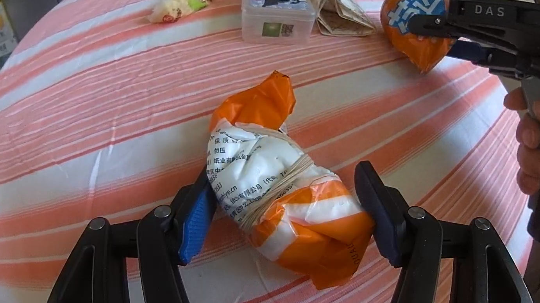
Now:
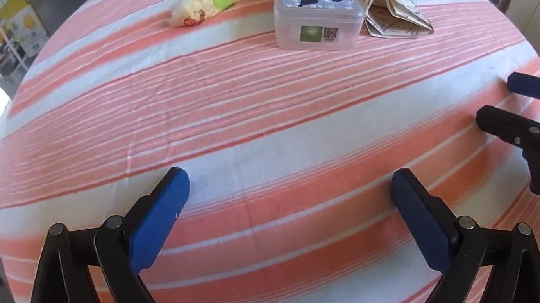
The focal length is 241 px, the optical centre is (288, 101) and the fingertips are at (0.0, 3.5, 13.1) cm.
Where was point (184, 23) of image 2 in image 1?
[163, 19]
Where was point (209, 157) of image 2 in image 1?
[186, 125]
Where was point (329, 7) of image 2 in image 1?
[288, 8]
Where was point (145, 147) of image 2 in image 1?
[128, 119]
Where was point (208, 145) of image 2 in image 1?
[185, 115]
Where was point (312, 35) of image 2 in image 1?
[272, 30]
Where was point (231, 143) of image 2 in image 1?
[205, 112]
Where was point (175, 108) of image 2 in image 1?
[156, 87]
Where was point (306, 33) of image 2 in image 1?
[268, 29]
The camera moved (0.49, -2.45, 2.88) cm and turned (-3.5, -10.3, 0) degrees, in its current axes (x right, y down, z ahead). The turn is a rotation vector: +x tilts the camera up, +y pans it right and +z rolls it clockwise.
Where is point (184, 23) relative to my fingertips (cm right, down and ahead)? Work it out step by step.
In image 1: (163, 19)
Lens distortion: too large to triangulate
Estimated depth ≈ 18.4 cm
Right of the camera ≈ -8.8 cm
Down from the camera ≈ -6.7 cm
Offset = (right, down, depth) − fingertips = (-8.8, -6.7, 18.4) − (0.0, 3.5, 13.1) = (-8.8, -10.2, 5.3) cm
Is that point where the fingertips would close? no
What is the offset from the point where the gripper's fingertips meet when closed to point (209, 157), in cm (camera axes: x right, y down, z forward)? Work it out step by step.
In image 1: (186, 125)
Lens distortion: small
Without the rotation = (186, 125) rotated by (3.5, 10.3, 0) degrees = (234, 109)
Parallax in y = 109 − 157 = -48 px
Pixels from centre = 109 − 101 = 8 px
Depth = (focal length × move down − pixels from centre × move ahead) ÷ parallax = (241 × (-2.45) − 8 × 2.88) ÷ (-48) = (-590.45 − 23.04) ÷ (-48) = -613.49 ÷ (-48) = 12.8 cm
Right of the camera ≈ -4.4 cm
Down from the camera ≈ 3.2 cm
Offset = (right, down, depth) − fingertips = (-4.4, 3.2, 12.8) − (0.0, 3.5, 13.1) = (-4.4, -0.3, -0.3) cm
Is that point where the fingertips would close? maybe
